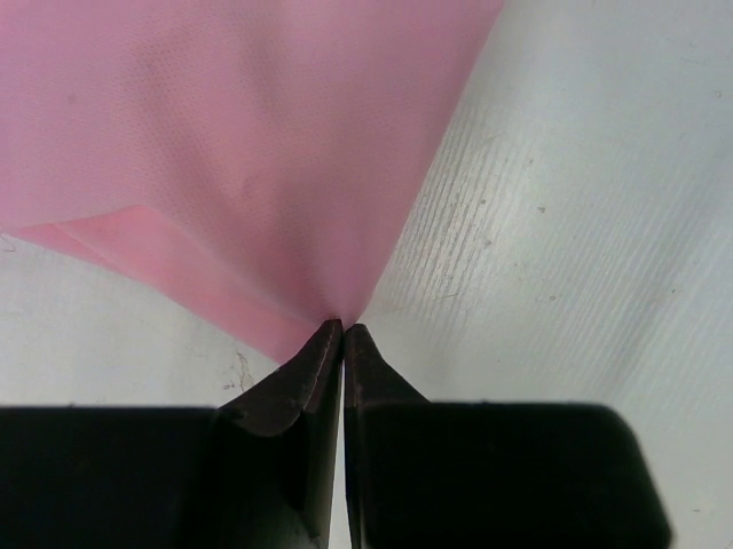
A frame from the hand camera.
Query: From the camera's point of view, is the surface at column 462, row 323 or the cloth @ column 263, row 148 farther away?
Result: the surface at column 462, row 323
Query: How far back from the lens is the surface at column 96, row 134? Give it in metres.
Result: around 0.153 m
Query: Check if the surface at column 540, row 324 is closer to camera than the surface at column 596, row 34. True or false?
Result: false
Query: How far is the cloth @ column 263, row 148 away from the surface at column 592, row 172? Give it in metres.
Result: around 0.128 m
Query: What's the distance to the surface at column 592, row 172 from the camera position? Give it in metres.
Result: around 0.177 m
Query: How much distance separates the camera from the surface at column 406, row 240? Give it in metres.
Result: around 0.182 m
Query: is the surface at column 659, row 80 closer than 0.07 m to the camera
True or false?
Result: false
